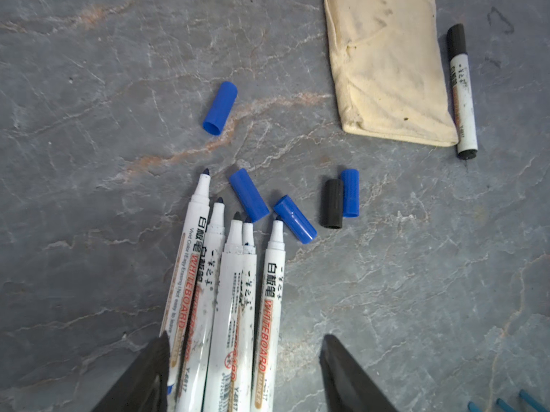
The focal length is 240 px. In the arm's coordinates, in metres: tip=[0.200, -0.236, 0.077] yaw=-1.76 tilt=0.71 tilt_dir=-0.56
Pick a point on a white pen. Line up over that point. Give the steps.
White pen: at (177, 308)
Where the gripper would land: (209, 322)
Offset right in the image: about -0.018 m
Offset up in the image: about 0.009 m
Image right, in the arm's axes = (cos(yaw), sin(yaw)) = (cos(-1.76), sin(-1.76)) = (-0.188, -0.982)
Image up, in the arm's axes = (-sin(yaw), cos(yaw)) = (0.982, -0.188)
Move = offset right * image right + offset up * image up = -0.018 * (-0.188, -0.982) + 0.009 * (0.982, -0.188) = (0.012, 0.016) m
Goal = tip + move = (0.200, -0.236) + (0.012, 0.016) = (0.212, -0.220) m
Length of the move = sqrt(0.012^2 + 0.016^2) = 0.02000 m
Lined up before the move (within 0.02 m)? 0.02000 >= 0.02, so no
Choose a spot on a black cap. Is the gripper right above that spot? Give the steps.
Black cap: at (334, 184)
Where the gripper would land: (209, 322)
Offset right in the image: about 0.093 m
Offset up in the image: about 0.086 m
Image right, in the arm's axes = (cos(yaw), sin(yaw)) = (cos(-1.76), sin(-1.76)) = (-0.188, -0.982)
Image up, in the arm's axes = (-sin(yaw), cos(yaw)) = (0.982, -0.188)
Move = offset right * image right + offset up * image up = 0.093 * (-0.188, -0.982) + 0.086 * (0.982, -0.188) = (0.067, -0.107) m
Goal = tip + move = (0.200, -0.236) + (0.067, -0.107) = (0.267, -0.343) m
Length of the move = sqrt(0.067^2 + (-0.107)^2) = 0.126 m
Lined up (within 0.02 m)? 0.126 >= 0.02, so no
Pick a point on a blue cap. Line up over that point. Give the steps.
Blue cap: at (286, 208)
Where the gripper would land: (209, 322)
Offset right in the image: about 0.053 m
Offset up in the image: about 0.067 m
Image right, in the arm's axes = (cos(yaw), sin(yaw)) = (cos(-1.76), sin(-1.76)) = (-0.188, -0.982)
Image up, in the arm's axes = (-sin(yaw), cos(yaw)) = (0.982, -0.188)
Move = offset right * image right + offset up * image up = 0.053 * (-0.188, -0.982) + 0.067 * (0.982, -0.188) = (0.056, -0.065) m
Goal = tip + move = (0.200, -0.236) + (0.056, -0.065) = (0.256, -0.301) m
Length of the move = sqrt(0.056^2 + (-0.065)^2) = 0.086 m
Lined up before the move (within 0.02 m)? 0.086 >= 0.02, so no
